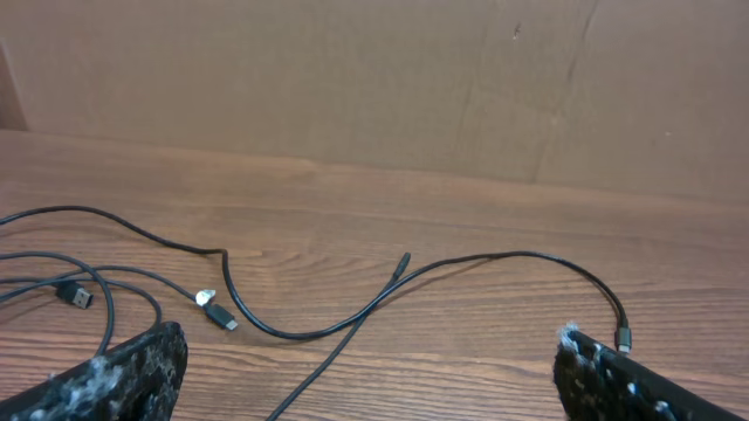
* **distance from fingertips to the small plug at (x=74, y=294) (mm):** 319
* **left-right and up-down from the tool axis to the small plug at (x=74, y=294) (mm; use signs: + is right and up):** (-241, -120)
